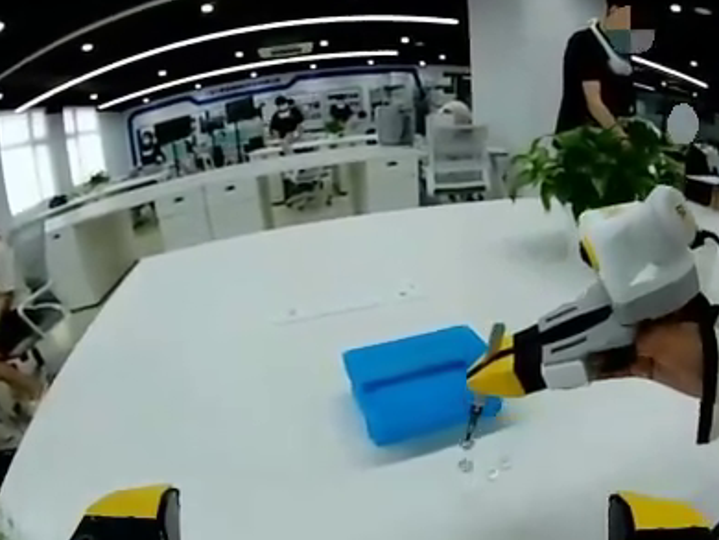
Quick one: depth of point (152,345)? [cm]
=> It's roughly 61.5 centimeters from the lens.
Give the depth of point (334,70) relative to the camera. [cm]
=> I'd estimate 548.2 centimeters.
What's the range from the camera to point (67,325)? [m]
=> I'd say 2.421 meters.
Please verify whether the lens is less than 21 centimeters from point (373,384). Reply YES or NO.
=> NO
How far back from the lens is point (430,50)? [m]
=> Maybe 5.299 meters.
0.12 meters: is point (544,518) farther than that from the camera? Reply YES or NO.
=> YES
